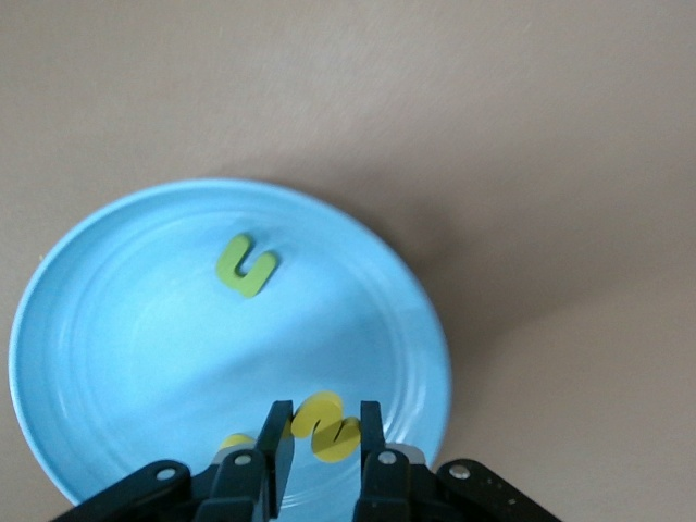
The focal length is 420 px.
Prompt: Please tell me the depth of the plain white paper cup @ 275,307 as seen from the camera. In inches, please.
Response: I can't find the plain white paper cup in this picture.

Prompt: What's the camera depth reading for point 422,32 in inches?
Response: 7.0 in

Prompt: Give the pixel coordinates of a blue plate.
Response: 120,325

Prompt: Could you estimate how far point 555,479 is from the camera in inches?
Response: 9.2 in

